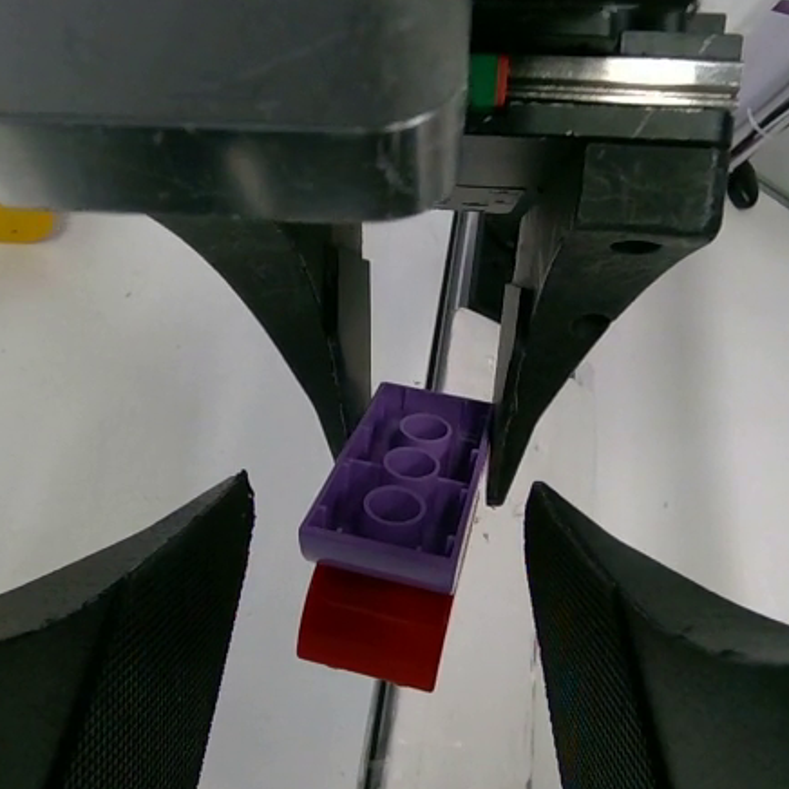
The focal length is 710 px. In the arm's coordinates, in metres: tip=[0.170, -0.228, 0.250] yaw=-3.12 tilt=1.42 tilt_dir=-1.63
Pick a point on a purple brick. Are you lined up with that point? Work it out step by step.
Purple brick: pixel (399, 485)
Going straight down, the gripper lands at: (383, 492)
Gap right in the picture ≈ 0.004 m
Gap up in the picture ≈ 0.003 m
Picture right, in the arm's axes = (cos(yaw), sin(yaw)) = (cos(-3.12), sin(-3.12)) = (-1.000, -0.022)
Picture up, in the arm's axes = (-sin(yaw), cos(yaw)) = (0.022, -1.000)
Move = gap right · picture right + gap up · picture up = 0.004 · (-1.000, -0.022) + 0.003 · (0.022, -1.000) = (-0.004, -0.003) m
Goal = tip + move = (0.170, -0.228) + (-0.004, -0.003) = (0.166, -0.231) m
Length of the move = √((-0.004)² + (-0.003)²) = 0.005 m
Lined up (within 0.02 m)? 0.005 < 0.02, so yes
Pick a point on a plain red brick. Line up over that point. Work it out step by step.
Plain red brick: pixel (373, 627)
Going straight down, the gripper lands at: (383, 492)
Gap right in the picture ≈ 0.003 m
Gap up in the picture ≈ -0.025 m
Picture right, in the arm's axes = (cos(yaw), sin(yaw)) = (cos(-3.12), sin(-3.12)) = (-1.000, -0.022)
Picture up, in the arm's axes = (-sin(yaw), cos(yaw)) = (0.022, -1.000)
Move = gap right · picture right + gap up · picture up = 0.003 · (-1.000, -0.022) + (-0.025) · (0.022, -1.000) = (-0.004, 0.025) m
Goal = tip + move = (0.170, -0.228) + (-0.004, 0.025) = (0.166, -0.203) m
Length of the move = √((-0.004)² + 0.025²) = 0.025 m
Lined up before the move (within 0.02 m)? 0.025 ≥ 0.02, so no
